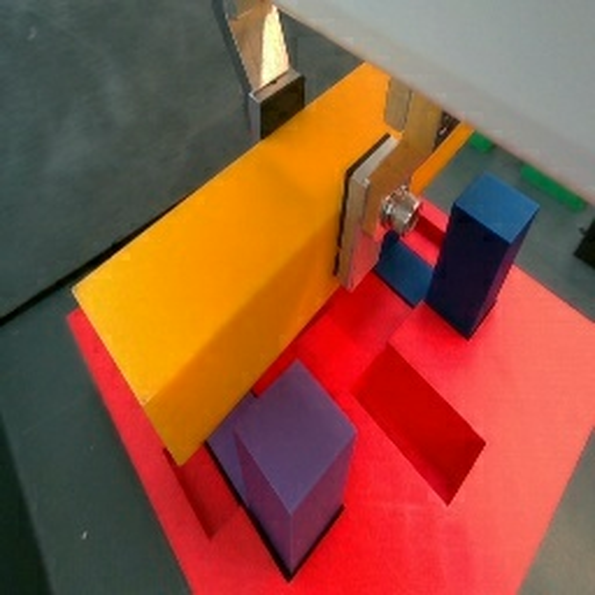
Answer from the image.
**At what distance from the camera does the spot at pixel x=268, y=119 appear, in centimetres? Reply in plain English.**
The estimated depth of the spot at pixel x=268, y=119 from the camera is 12.9 cm.

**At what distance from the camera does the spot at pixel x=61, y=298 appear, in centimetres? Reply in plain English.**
The estimated depth of the spot at pixel x=61, y=298 from the camera is 29.5 cm.

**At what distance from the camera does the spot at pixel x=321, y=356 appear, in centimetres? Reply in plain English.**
The estimated depth of the spot at pixel x=321, y=356 from the camera is 21.2 cm.

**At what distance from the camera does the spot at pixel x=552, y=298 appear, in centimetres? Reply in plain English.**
The estimated depth of the spot at pixel x=552, y=298 from the camera is 21.9 cm.

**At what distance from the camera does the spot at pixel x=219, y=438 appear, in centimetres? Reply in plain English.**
The estimated depth of the spot at pixel x=219, y=438 from the camera is 18.7 cm.

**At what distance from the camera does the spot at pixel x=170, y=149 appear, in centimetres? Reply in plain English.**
The estimated depth of the spot at pixel x=170, y=149 from the camera is 34.3 cm.

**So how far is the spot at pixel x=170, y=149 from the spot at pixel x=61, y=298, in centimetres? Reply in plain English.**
The real-world distance between the spot at pixel x=170, y=149 and the spot at pixel x=61, y=298 is approximately 13.8 cm.

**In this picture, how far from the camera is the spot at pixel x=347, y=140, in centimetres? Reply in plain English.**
From the viewpoint of this photo, the spot at pixel x=347, y=140 is 13.1 cm away.

